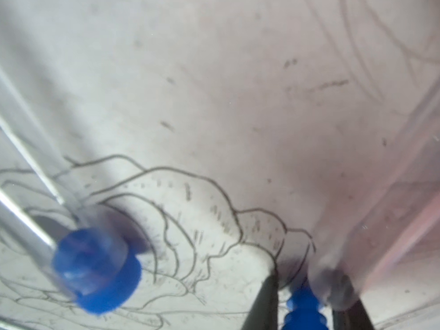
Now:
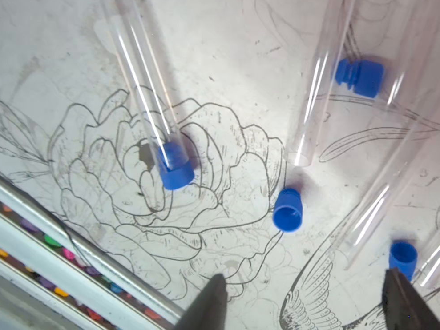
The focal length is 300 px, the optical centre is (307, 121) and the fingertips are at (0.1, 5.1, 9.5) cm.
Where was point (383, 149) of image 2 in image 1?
out of view
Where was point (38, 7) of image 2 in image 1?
out of view
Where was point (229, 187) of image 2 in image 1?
[207, 277]
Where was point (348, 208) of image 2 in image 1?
[398, 312]
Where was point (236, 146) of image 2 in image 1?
[221, 233]
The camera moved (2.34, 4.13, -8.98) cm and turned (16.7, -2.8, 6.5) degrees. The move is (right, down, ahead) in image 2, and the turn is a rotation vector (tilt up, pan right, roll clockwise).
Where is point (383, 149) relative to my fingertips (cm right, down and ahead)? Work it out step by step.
Match in image 1: out of view, so can't triangulate
Estimated depth ≈ 16.2 cm
Right of the camera = (x - centre x) * depth / focal length = (383 - 307) * 16.2 / 300 = 4.1 cm
Down from the camera = (y - centre y) * depth / focal length = (149 - 121) * 16.2 / 300 = 1.5 cm
Offset = (right, down, depth) - fingertips = (4.1, 1.5, 16.2) - (0.1, 5.1, 9.5) = (4.0, -3.6, 6.7) cm
Between the fingers? no
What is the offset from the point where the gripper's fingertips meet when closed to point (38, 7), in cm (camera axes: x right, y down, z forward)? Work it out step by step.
Match in image 1: out of view, so can't triangulate
Estimated depth ≈ 13.8 cm
Right of the camera ≈ -12.4 cm
Down from the camera ≈ -4.9 cm
Offset = (right, down, depth) - fingertips = (-12.4, -4.9, 13.8) - (0.1, 5.1, 9.5) = (-12.5, -10.0, 4.3) cm
Between the fingers? no
